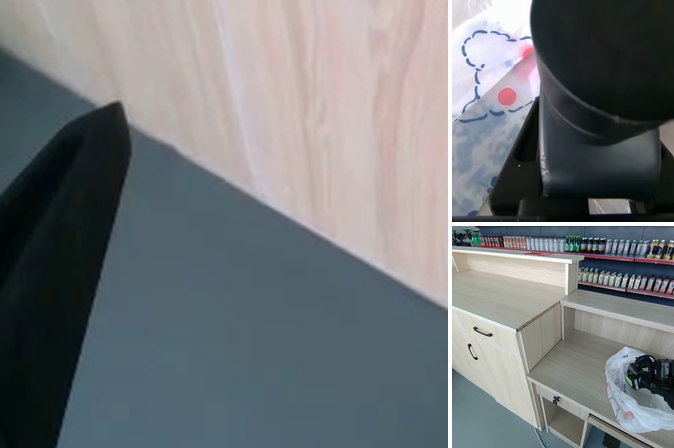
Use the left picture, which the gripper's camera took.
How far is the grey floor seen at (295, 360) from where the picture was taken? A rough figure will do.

1068 mm

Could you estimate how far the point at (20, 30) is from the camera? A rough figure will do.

1239 mm

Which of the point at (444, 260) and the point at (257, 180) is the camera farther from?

the point at (257, 180)

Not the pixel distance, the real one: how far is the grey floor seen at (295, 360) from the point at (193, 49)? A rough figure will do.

434 mm

